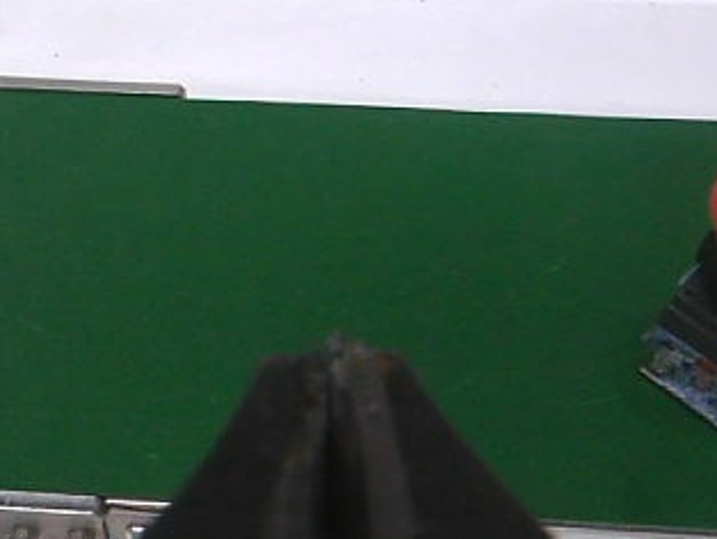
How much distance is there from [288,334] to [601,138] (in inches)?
5.15

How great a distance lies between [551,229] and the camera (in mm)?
358

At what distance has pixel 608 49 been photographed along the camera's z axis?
0.506 metres

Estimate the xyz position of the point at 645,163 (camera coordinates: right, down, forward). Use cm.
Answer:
(9.5, -3.6, 37.5)

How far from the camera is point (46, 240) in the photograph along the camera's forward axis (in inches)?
13.75

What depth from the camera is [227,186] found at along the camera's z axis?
0.365 meters

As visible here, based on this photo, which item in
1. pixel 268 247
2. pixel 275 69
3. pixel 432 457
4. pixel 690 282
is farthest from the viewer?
pixel 275 69

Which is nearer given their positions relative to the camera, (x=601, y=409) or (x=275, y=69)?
(x=601, y=409)

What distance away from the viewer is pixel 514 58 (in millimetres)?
501

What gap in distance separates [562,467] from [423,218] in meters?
0.092

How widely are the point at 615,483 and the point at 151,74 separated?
28.0 cm

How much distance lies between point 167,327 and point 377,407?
0.786 ft

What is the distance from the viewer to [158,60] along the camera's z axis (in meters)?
0.493

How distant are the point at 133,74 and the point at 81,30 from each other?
0.039 meters

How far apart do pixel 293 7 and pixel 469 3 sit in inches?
3.28

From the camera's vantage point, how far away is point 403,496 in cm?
8.6

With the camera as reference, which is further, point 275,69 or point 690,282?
point 275,69

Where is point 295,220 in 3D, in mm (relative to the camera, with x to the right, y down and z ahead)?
(-20, -16, 357)

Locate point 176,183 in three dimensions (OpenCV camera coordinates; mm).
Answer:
(-60, -28, 365)

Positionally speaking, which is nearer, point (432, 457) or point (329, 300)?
point (432, 457)

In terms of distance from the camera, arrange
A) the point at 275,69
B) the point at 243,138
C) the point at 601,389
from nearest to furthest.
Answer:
the point at 601,389, the point at 243,138, the point at 275,69

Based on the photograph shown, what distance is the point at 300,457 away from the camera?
93 millimetres

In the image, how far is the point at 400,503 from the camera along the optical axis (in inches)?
3.34
